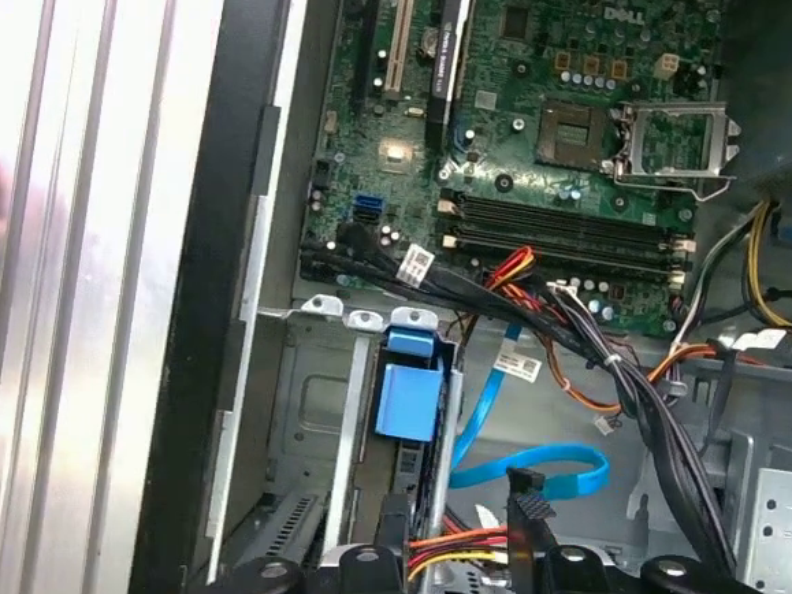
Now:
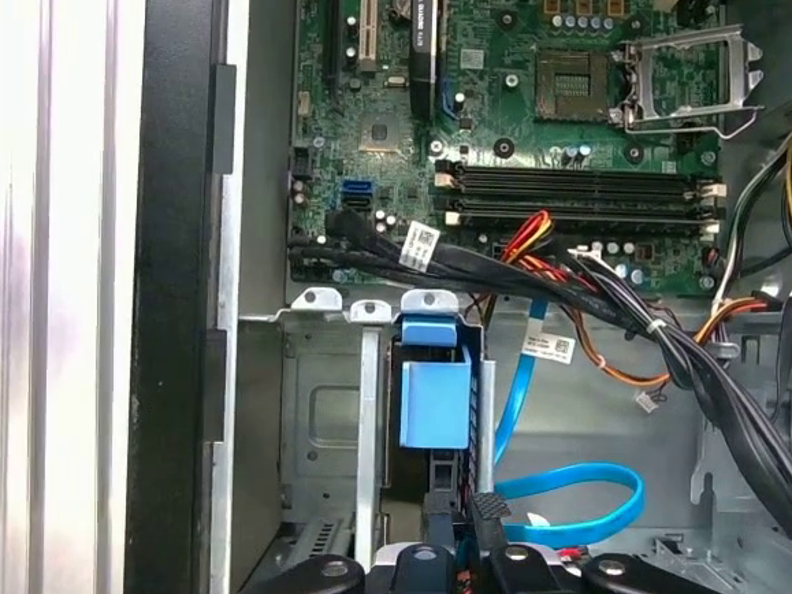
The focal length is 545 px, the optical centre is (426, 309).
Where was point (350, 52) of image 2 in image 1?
[378, 82]
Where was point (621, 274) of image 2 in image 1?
[593, 309]
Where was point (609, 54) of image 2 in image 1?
[608, 111]
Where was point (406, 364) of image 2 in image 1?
[389, 366]
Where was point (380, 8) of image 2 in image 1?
[409, 45]
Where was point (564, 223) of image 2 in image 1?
[547, 258]
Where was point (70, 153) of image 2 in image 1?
[115, 138]
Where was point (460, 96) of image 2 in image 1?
[470, 133]
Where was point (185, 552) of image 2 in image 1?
[191, 497]
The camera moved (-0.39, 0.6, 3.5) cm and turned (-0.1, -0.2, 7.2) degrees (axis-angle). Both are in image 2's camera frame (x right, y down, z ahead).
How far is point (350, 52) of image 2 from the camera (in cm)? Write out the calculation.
Match in image 1: (378, 82)
Lens distortion: small
Without the rotation = (378, 82) rotated by (0.1, 0.2, -7.2) degrees = (352, 89)
Parallax in y = 89 − 52 = 37 px
Pixels from centre = 89 − 309 = -220 px
Depth = (focal length × move down − pixels from centre × move ahead) / parallax = (545 × 0.6 − (-220) × 3.5) / 37 = (327 − (-770)) / 37 = 1097 / 37 = 29.6 cm
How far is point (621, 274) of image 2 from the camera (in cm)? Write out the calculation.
Match in image 1: (593, 309)
Lens distortion: small
Without the rotation = (593, 309) rotated by (0.1, 0.2, -7.2) degrees = (594, 287)
Parallax in x = 594 − 621 = -27 px
Pixels from centre = 594 − 426 = 168 px
Depth = (focal length × move right − pixels from centre × move ahead) / parallax = (545 × (-0.39) − 168 × 3.5) / (-27) = (-212.55 − 588) / (-27) = -800.55 / (-27) = 29.6 cm
